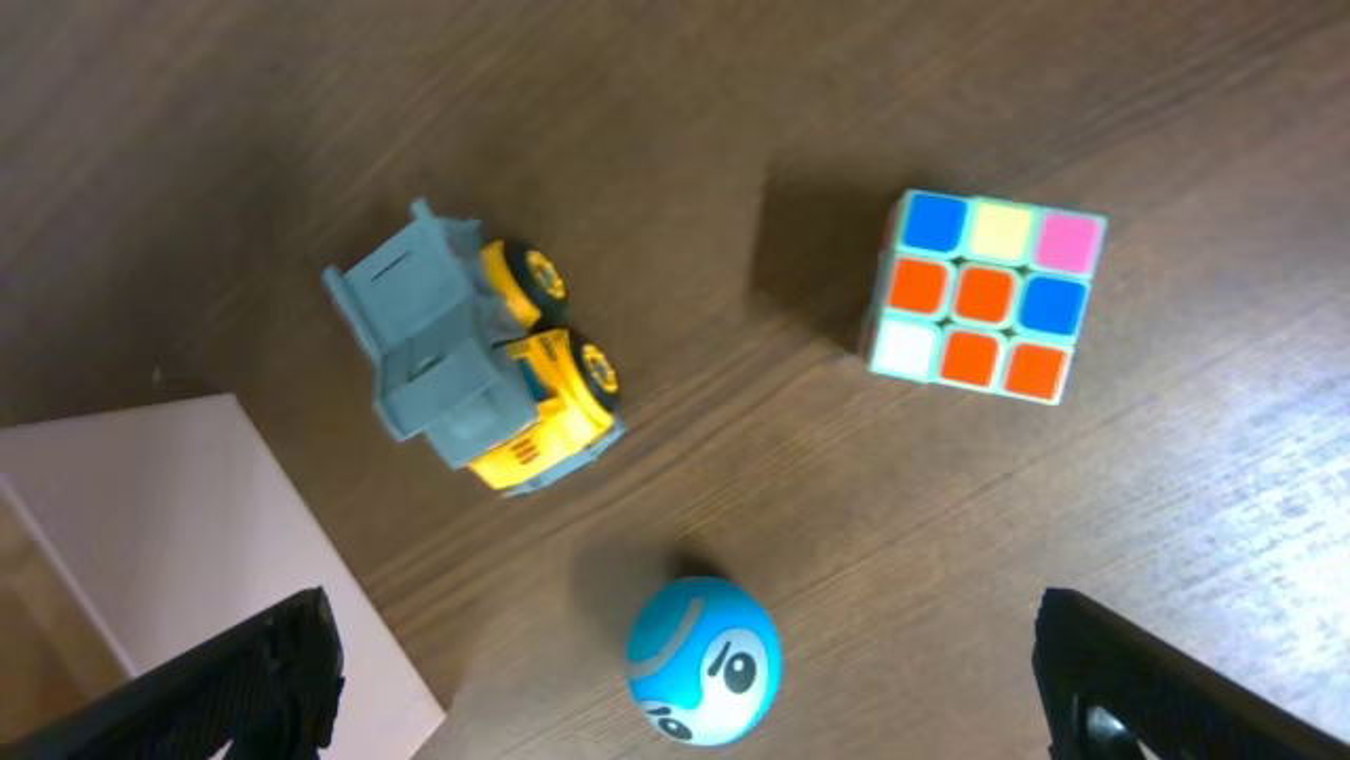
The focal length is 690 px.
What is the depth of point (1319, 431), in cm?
23.7
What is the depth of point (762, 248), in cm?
26.9
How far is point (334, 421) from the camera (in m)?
0.315
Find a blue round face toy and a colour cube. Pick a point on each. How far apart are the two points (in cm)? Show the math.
Blue round face toy: pixel (705, 651), depth ~ 23.2 cm
Colour cube: pixel (981, 294), depth ~ 20.1 cm
Offset across the image ~ 14.2 cm
Depth offset = 23.2 - 20.1 = 3.1 cm
Total distance = sqrt(offset across the image**2 + depth offset**2) = sqrt(14.2**2 + 3.1**2) = 14.5 cm
